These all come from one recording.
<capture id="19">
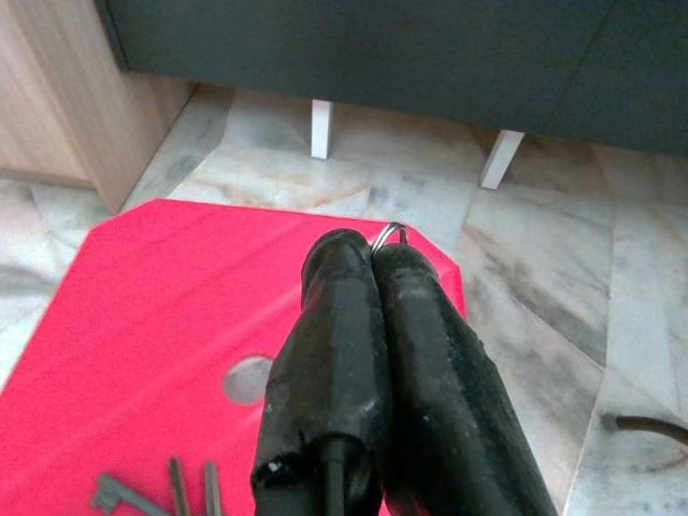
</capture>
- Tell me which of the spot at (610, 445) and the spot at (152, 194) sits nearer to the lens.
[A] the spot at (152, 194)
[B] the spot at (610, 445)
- [B]
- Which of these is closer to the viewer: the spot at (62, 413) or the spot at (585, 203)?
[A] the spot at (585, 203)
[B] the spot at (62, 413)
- [B]
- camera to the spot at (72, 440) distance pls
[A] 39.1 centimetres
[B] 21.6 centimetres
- [B]
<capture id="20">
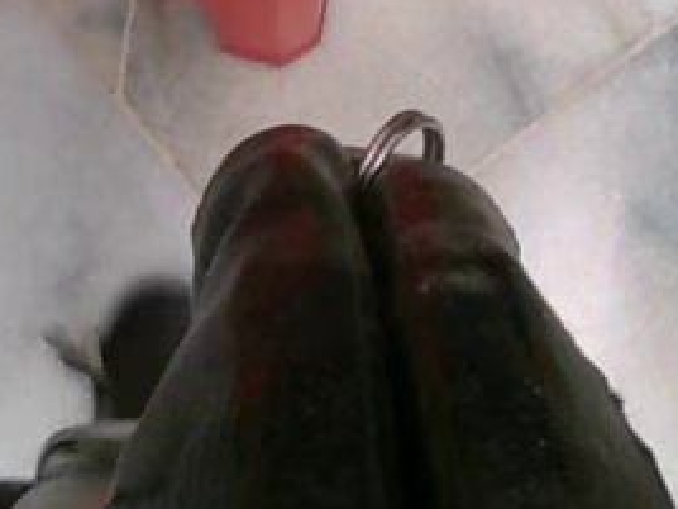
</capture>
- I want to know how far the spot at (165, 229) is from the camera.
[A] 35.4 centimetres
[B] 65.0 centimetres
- [B]
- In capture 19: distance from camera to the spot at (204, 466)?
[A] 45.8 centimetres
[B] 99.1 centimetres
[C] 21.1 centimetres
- [C]
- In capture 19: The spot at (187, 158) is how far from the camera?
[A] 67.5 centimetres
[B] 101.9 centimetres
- [B]
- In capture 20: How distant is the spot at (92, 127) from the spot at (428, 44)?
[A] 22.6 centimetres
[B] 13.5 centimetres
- [A]
